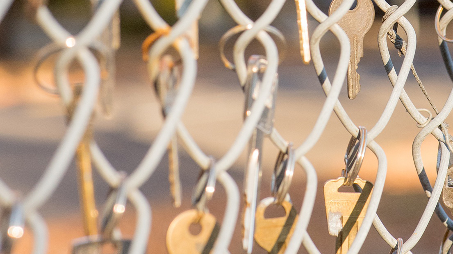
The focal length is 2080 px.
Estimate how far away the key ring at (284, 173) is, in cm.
94.0
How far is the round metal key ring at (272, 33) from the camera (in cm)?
94.0
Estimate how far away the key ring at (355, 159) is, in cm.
96.9
